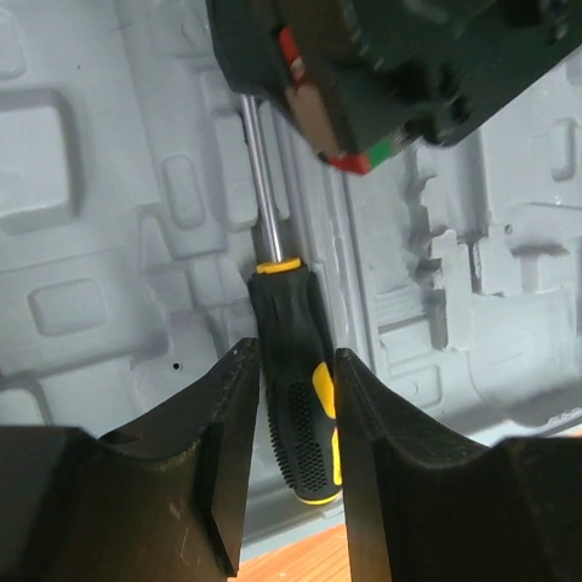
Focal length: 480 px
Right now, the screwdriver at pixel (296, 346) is 0.5 cm from the gripper tips.
